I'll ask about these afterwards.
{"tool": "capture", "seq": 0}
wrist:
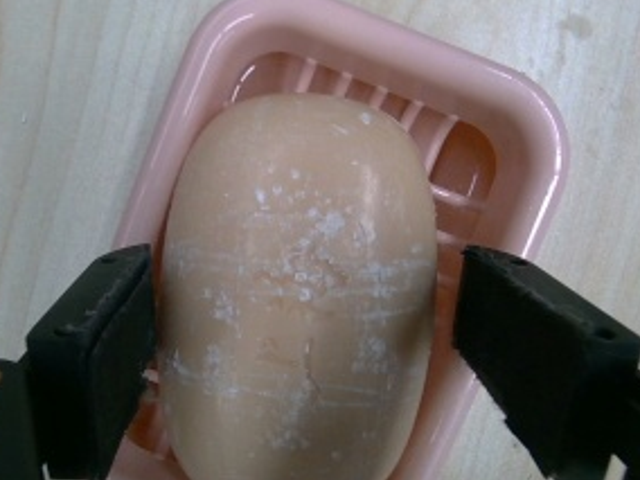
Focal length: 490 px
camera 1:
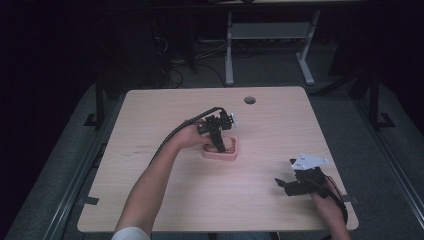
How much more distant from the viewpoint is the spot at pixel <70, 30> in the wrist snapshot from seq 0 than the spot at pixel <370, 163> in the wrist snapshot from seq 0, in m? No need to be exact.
0.04
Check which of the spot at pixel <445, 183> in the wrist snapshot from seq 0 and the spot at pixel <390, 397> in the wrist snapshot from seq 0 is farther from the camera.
spot at pixel <445, 183> in the wrist snapshot from seq 0
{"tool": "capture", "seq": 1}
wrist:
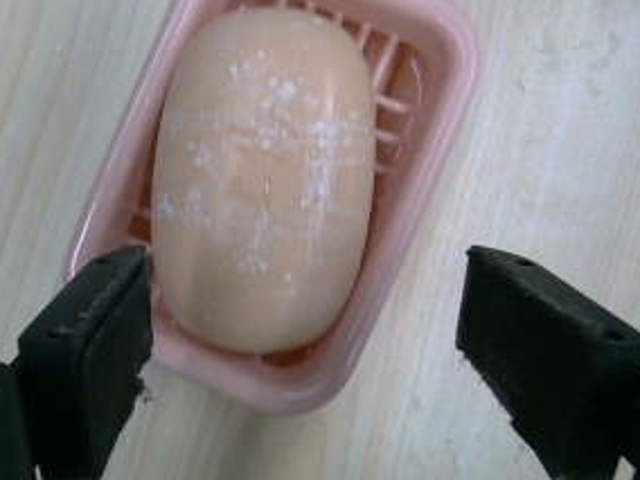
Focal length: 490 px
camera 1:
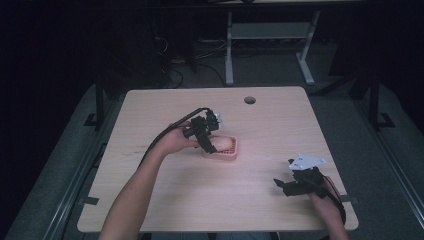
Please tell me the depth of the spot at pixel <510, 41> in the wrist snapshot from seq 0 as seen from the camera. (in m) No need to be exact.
0.14
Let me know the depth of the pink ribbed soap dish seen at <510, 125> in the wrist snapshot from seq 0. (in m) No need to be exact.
0.11
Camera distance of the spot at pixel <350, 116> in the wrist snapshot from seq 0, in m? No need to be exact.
0.08
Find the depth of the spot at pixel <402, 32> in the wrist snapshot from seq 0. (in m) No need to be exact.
0.11
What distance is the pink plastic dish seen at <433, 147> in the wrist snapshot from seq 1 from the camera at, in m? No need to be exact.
0.13
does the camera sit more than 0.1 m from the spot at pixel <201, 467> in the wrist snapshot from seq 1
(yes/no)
Yes
